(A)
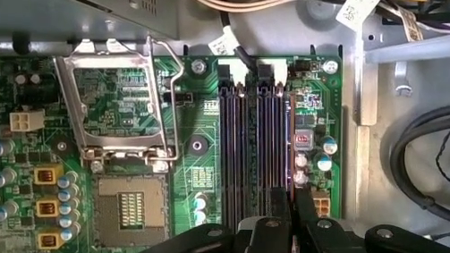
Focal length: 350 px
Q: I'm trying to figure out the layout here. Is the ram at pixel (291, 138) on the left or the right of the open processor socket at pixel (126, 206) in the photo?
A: Right
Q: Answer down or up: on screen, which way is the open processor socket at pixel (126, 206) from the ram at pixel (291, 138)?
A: Down
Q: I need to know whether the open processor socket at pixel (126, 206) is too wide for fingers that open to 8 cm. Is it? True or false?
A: False
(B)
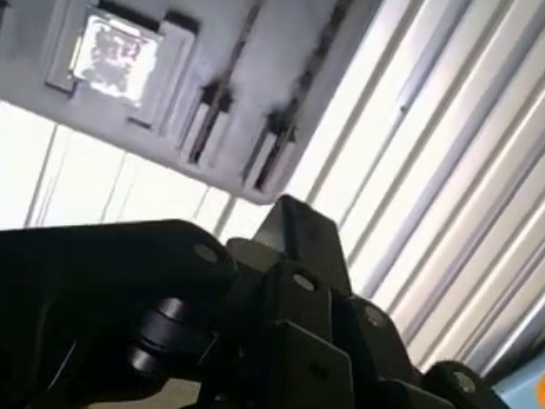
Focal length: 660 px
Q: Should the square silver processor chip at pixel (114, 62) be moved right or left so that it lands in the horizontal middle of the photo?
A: Right
